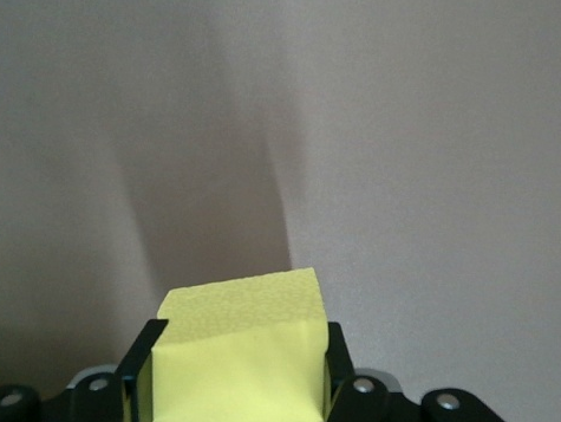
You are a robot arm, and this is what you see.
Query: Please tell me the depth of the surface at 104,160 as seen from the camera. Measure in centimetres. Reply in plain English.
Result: From the lens, the surface at 104,160 is about 21.8 centimetres away.
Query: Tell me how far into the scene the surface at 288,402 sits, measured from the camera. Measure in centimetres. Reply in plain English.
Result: The z-distance from the camera to the surface at 288,402 is 14.2 centimetres.
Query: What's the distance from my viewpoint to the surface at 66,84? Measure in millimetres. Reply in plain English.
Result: The surface at 66,84 is at a depth of 209 millimetres.
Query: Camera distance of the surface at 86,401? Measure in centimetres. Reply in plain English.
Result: The z-distance from the camera to the surface at 86,401 is 10.9 centimetres.
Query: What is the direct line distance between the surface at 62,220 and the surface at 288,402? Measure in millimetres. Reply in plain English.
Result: The distance of the surface at 62,220 from the surface at 288,402 is about 147 millimetres.
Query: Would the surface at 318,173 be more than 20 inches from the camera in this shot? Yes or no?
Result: No
